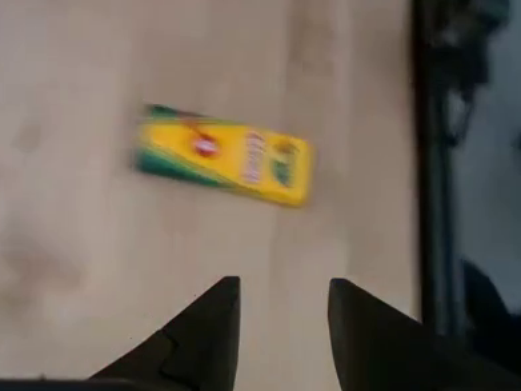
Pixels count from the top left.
(1) how long the yellow crayon box at (219, 154) is in centimeters? Leave out the unit.
Solution: 9.9
(2) How far should the jaws open to grab the yellow crayon box at (219, 154) in centimeters? Leave out the unit.
Solution: 3.9
